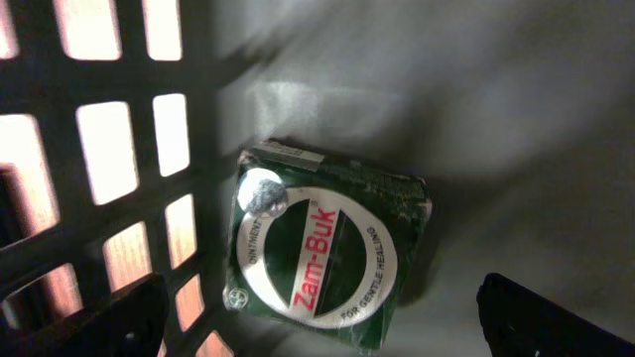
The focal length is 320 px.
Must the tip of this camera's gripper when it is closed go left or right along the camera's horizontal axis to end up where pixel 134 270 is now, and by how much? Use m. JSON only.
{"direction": "left", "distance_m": 0.055}

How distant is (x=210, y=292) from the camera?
0.445 feet

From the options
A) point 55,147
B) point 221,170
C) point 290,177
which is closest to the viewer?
point 55,147

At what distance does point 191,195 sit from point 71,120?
5.0 centimetres

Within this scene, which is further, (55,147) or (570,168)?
(570,168)

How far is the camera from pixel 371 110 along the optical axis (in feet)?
0.370

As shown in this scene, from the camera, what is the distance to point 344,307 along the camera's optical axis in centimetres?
11.3

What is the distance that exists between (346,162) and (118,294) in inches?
3.08

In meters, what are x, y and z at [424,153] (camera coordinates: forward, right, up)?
(0.114, 0.037, 0.009)

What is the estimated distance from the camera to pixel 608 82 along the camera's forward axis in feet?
0.317

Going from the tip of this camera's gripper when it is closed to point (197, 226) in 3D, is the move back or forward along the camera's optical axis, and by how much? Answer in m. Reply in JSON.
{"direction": "forward", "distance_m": 0.027}

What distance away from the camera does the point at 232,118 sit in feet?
0.398

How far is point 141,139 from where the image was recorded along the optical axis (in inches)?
3.56

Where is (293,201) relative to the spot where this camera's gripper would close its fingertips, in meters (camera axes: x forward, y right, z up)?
(0.008, -0.008, 0.026)

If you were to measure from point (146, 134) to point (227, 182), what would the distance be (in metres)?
0.042

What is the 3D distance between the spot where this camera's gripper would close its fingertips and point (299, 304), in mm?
25

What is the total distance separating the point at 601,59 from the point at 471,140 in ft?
0.137

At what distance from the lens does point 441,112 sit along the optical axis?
109mm

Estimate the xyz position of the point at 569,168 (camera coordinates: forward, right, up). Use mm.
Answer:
(107, 83, 4)

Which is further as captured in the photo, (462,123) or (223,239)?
(223,239)

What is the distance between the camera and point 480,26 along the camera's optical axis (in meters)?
0.098

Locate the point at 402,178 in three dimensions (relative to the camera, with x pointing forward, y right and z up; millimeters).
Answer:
(114, 29, 0)

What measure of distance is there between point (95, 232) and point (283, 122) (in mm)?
68

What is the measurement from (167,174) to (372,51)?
78mm

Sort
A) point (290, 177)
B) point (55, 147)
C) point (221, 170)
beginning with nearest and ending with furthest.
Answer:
point (55, 147) < point (290, 177) < point (221, 170)

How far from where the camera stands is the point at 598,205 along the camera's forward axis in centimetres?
10.9

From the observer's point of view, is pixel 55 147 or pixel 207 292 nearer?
pixel 55 147
